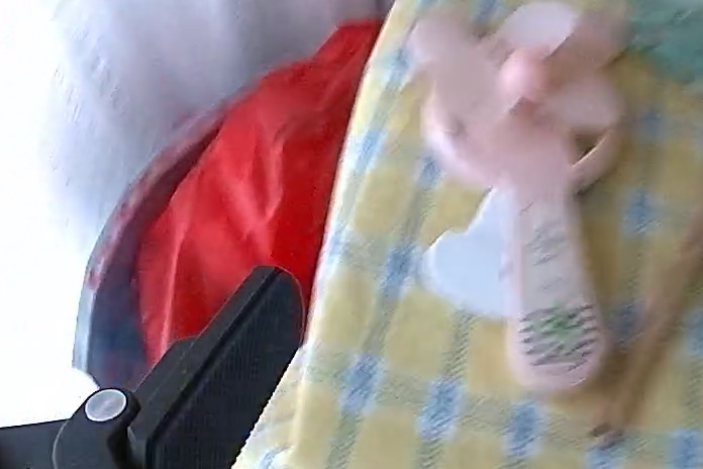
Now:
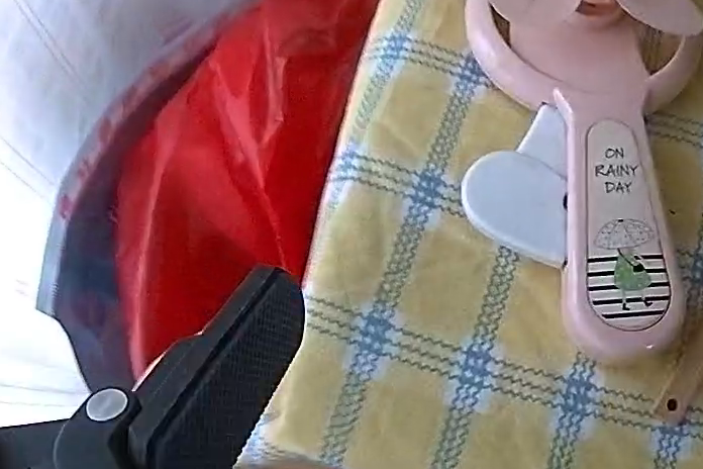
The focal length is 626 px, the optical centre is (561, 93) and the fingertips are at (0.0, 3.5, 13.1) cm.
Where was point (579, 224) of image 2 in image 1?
[518, 288]
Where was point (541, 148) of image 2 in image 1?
[487, 227]
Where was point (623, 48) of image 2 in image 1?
[552, 140]
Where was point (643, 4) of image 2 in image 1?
[566, 103]
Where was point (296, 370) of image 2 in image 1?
[303, 406]
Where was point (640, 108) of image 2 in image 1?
[567, 190]
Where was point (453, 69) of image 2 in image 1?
[417, 162]
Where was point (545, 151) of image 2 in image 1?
[490, 230]
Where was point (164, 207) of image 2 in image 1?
[182, 277]
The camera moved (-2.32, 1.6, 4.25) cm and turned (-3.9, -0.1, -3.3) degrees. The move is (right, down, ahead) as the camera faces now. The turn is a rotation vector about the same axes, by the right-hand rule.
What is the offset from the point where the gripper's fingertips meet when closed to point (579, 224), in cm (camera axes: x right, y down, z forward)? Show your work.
Match in image 1: (518, 288)
Lens distortion: small
With the camera's turn undone = (518, 288) rotated by (3.9, 0.1, 3.3) degrees = (510, 239)
Disparity in x = 510 − 579 = -69 px
Pixels from centre = 510 − 561 = -51 px
Depth = (focal length × move right − pixels from centre × move ahead) ÷ disparity = (626 × (-2.32) − (-51) × 4.25) ÷ (-69) = (-1452.32 − (-216.75)) ÷ (-69) = -1235.57 ÷ (-69) = 17.9 cm
Right of the camera = (x − centre x) × depth ÷ focal length = (579 − 561) × 17.9 ÷ 626 = 0.5 cm
Down from the camera = (y − centre y) × depth ÷ focal length = (224 − 93) × 17.9 ÷ 626 = 3.7 cm
Offset = (right, down, depth) − fingertips = (0.5, 3.7, 17.9) − (0.0, 3.5, 13.1) = (0.5, 0.2, 4.8) cm
Between the fingers? no
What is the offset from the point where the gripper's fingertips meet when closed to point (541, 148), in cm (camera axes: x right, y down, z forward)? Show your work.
Match in image 1: (487, 227)
Lens distortion: small
With the camera's turn undone = (487, 227) rotated by (3.9, 0.1, 3.3) degrees = (483, 179)
Disparity in x = 483 − 541 = -58 px
Pixels from centre = 483 − 561 = -78 px
Depth = (focal length × move right − pixels from centre × move ahead) ÷ disparity = (626 × (-2.32) − (-78) × 4.25) ÷ (-58) = (-1452.32 − (-331.5)) ÷ (-58) = -1120.82 ÷ (-58) = 19.3 cm
Right of the camera = (x − centre x) × depth ÷ focal length = (541 − 561) × 19.3 ÷ 626 = -0.6 cm
Down from the camera = (y − centre y) × depth ÷ focal length = (148 − 93) × 19.3 ÷ 626 = 1.7 cm
Offset = (right, down, depth) − fingertips = (-0.6, 1.7, 19.3) − (0.0, 3.5, 13.1) = (-0.6, -1.8, 6.2) cm
Between the fingers? no
